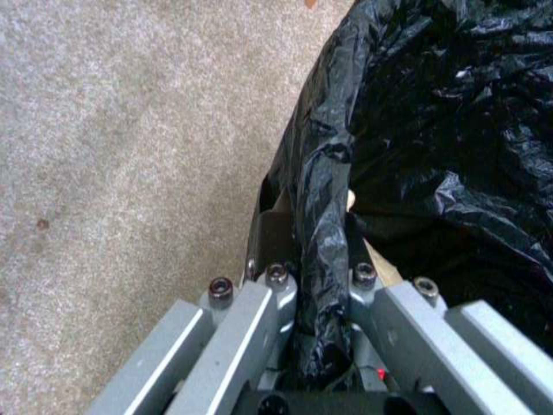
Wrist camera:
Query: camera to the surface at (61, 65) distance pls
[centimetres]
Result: 29 centimetres.
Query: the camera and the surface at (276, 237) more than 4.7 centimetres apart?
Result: Yep.
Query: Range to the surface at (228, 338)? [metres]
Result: 0.07 metres.
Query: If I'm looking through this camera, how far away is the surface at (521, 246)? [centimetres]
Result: 19 centimetres.
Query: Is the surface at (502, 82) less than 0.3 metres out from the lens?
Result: Yep.
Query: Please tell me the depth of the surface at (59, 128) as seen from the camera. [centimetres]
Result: 27 centimetres.
